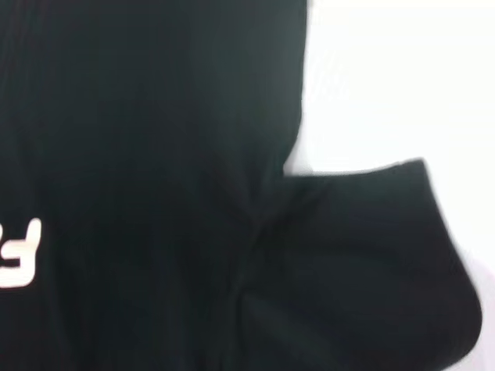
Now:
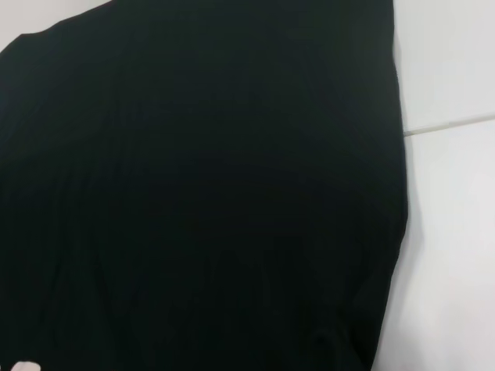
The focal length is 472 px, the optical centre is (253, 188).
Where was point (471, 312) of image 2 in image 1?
[336, 166]
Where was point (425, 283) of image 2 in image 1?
[305, 144]
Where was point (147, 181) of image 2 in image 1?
[64, 47]
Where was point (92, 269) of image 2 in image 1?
[12, 130]
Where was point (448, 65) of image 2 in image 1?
out of view
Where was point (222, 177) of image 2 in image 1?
[138, 46]
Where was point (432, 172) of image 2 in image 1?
[325, 49]
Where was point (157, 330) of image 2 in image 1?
[76, 184]
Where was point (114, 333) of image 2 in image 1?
[36, 186]
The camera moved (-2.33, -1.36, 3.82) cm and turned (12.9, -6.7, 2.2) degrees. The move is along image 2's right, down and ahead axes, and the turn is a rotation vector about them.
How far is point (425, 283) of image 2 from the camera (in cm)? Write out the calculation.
In image 1: (305, 144)
Lens distortion: small
Without the rotation = (305, 144) rotated by (-12.9, 6.7, -2.2) degrees = (363, 248)
Parallax in x = 363 - 425 = -62 px
Pixels from centre = 363 - 253 = 110 px
Depth = (focal length * move right - pixels from centre * move ahead) / parallax = (472 * (-2.33) - 110 * 3.82) / (-62) = (-1099.76 - 420.2) / (-62) = -1519.96 / (-62) = 24.5 cm
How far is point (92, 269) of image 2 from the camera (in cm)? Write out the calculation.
In image 1: (12, 130)
Lens distortion: small
Without the rotation = (12, 130) rotated by (-12.9, 6.7, -2.2) degrees = (78, 245)
Parallax in y = 245 - 269 = -24 px
Pixels from centre = 245 - 188 = 57 px
Depth = (focal length * move down - pixels from centre * move ahead) / parallax = (472 * (-1.36) - 57 * 3.82) / (-24) = (-641.92 - 217.74) / (-24) = -859.66 / (-24) = 35.8 cm
